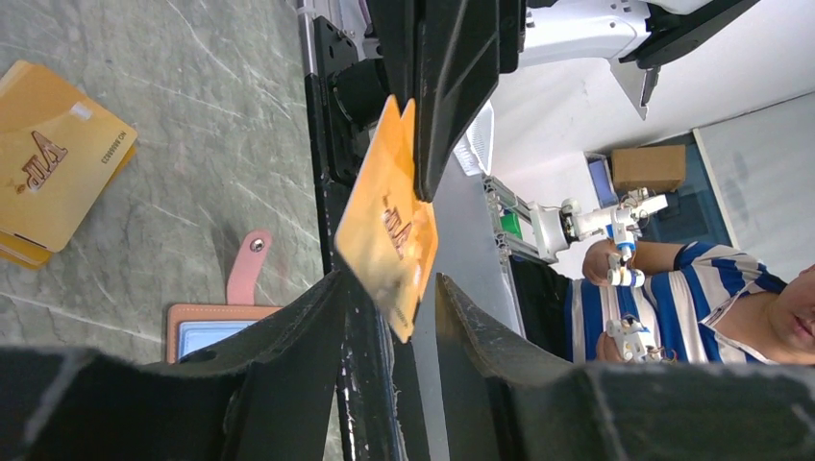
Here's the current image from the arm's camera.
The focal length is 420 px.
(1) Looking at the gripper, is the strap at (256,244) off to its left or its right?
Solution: left
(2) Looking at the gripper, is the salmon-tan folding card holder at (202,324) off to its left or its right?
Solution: left
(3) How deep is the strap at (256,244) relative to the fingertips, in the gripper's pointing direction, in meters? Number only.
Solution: 0.091
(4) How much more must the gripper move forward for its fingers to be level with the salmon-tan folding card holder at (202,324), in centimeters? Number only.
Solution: 3.3
